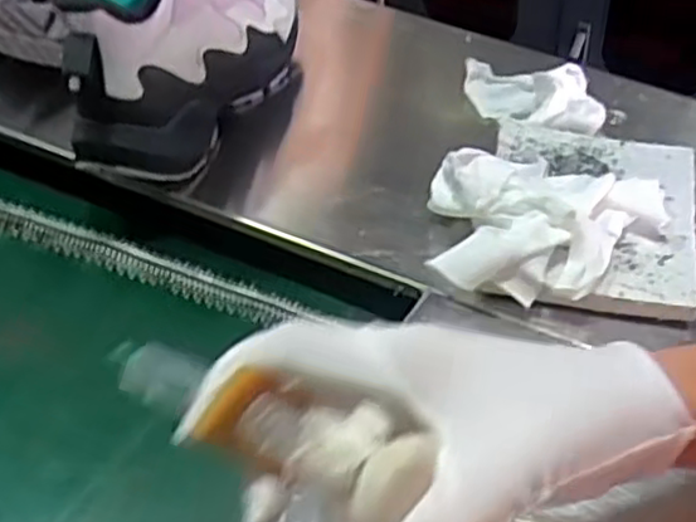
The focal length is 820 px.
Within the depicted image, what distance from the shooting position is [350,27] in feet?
2.41

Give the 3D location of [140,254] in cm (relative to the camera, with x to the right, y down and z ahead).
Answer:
(-12.5, -0.2, 56.1)

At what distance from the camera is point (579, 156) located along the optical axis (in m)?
0.54

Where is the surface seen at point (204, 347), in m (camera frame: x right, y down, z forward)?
(-0.080, 0.052, 0.508)

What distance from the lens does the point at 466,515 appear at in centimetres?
22.0

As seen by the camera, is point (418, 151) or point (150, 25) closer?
point (150, 25)

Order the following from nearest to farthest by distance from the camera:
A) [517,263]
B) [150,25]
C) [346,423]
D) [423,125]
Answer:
1. [346,423]
2. [517,263]
3. [150,25]
4. [423,125]

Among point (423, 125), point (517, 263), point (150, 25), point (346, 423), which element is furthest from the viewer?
point (423, 125)

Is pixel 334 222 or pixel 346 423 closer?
pixel 346 423

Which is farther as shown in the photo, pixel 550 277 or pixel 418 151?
pixel 418 151

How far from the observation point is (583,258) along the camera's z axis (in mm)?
445

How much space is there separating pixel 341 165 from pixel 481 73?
0.21m

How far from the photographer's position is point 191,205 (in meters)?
0.55

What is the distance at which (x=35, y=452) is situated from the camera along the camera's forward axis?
0.46 meters

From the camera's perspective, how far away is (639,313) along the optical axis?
44.6cm

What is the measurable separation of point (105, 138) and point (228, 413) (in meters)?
0.30

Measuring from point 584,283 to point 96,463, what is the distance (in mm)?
270

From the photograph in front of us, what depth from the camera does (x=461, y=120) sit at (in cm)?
73.2

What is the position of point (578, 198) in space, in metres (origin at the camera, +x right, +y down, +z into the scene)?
(0.135, -0.037, 0.470)

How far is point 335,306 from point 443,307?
0.253 ft

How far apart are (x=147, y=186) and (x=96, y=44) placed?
0.304ft

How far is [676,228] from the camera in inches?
18.61

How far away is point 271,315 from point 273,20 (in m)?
0.22
